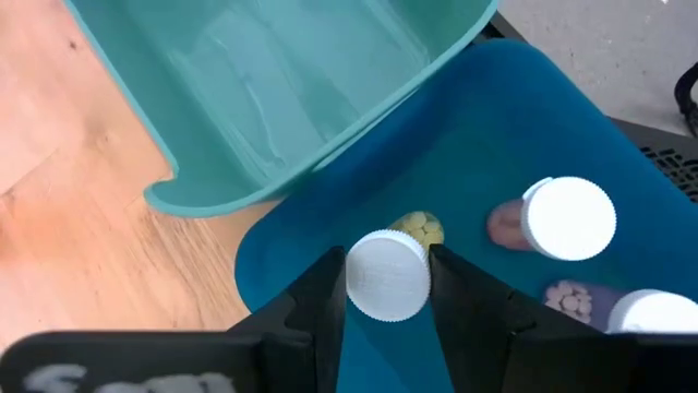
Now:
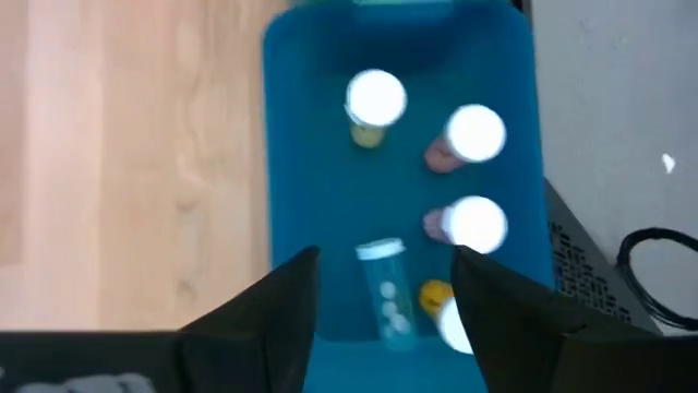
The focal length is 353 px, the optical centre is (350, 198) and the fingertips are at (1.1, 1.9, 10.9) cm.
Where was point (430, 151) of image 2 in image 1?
[493, 224]
